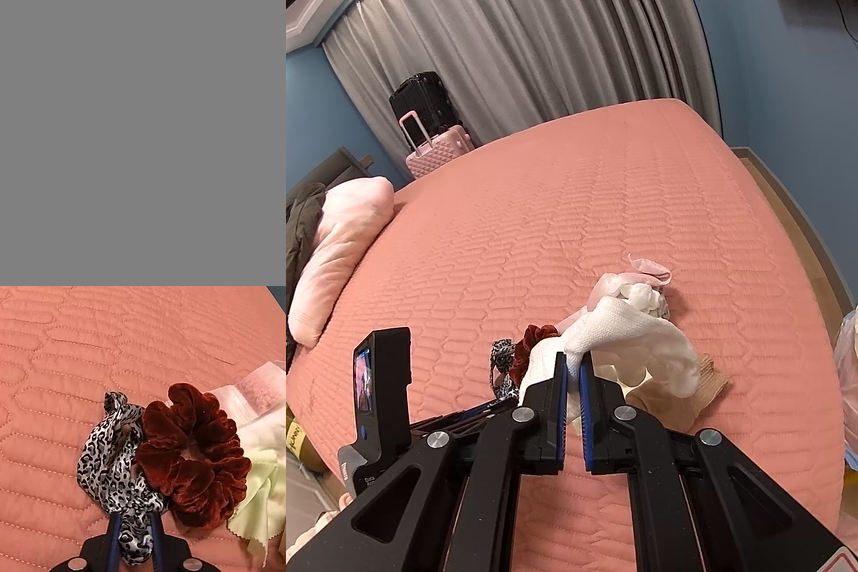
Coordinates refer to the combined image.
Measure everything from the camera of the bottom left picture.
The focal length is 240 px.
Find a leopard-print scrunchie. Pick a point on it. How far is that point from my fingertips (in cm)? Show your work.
Where the fingertips would meet: pixel (134, 521), depth ≈ 13.1 cm
Leopard-print scrunchie: pixel (113, 459), depth ≈ 12.9 cm
Forward = object depth - fingertip depth = 12.9 - 13.1 = -0.2 cm
Right of the fingertips ≈ -1.2 cm
Down from the fingertips ≈ -3.4 cm
Straight-line distance = √(forward² + right² + down²) = √((-0.2)² + (-1.2)² + (-3.4)²) = 3.6 cm
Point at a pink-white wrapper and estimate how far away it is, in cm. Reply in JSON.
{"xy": [264, 386], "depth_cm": 15.4}
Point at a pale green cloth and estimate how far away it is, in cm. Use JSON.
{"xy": [267, 499], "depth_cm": 15.8}
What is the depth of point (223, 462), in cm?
13.0
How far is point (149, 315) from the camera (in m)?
0.207
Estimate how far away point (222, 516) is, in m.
0.128
